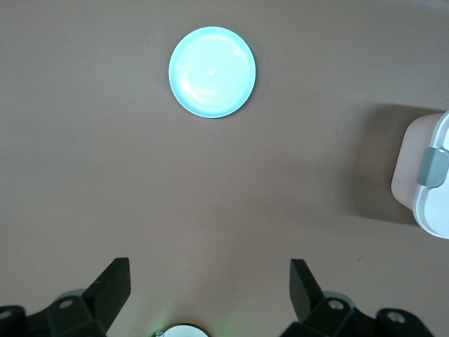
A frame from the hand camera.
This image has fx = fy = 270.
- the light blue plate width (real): 0.184 m
